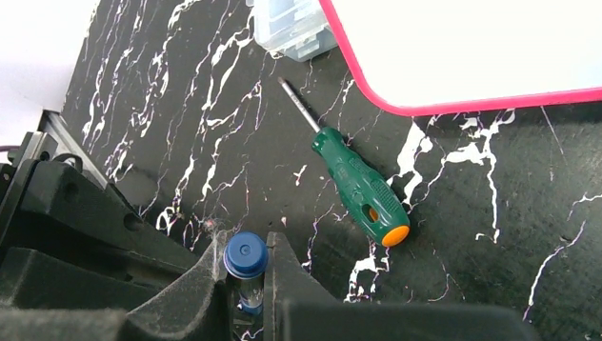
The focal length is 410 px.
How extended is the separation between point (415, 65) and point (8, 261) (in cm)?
19.0

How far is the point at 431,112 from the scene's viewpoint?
0.22 metres

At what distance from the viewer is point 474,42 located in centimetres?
18.3

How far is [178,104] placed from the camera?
1.357 ft

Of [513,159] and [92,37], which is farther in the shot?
[92,37]

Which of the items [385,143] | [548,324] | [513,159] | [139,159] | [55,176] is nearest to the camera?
[55,176]

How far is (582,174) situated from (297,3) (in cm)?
18.4

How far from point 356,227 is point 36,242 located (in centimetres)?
17.4

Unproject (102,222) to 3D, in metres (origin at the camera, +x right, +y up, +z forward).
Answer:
(-0.083, -0.022, 0.166)

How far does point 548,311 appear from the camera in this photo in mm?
188

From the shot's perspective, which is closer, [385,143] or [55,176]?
[55,176]

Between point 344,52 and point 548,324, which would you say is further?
point 344,52

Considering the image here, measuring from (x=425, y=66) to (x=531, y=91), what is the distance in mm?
47

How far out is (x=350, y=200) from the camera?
9.20 inches

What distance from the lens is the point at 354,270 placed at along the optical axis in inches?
9.98

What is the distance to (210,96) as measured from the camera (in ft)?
1.25

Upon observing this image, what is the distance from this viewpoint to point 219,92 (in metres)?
0.37

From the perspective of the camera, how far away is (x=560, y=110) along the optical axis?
0.20 metres

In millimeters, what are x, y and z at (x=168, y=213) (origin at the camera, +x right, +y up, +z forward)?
(-130, -42, 393)

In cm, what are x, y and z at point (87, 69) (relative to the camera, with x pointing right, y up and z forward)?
(-31.3, 14.8, 58.9)

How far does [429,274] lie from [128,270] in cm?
15.4

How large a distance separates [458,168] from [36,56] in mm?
662

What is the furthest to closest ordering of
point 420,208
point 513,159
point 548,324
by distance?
1. point 420,208
2. point 513,159
3. point 548,324
